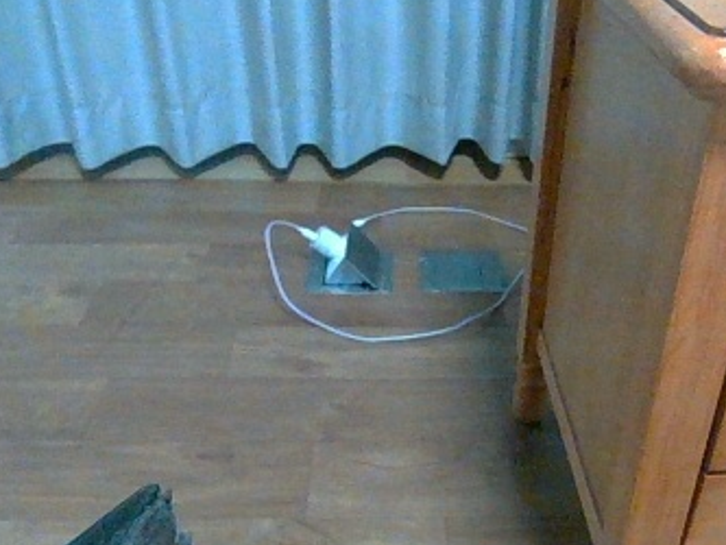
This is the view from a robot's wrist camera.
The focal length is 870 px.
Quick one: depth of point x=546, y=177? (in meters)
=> 0.76 metres.
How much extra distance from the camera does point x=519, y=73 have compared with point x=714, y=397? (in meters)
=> 1.02 metres.
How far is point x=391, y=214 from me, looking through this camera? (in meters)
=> 1.43 metres.
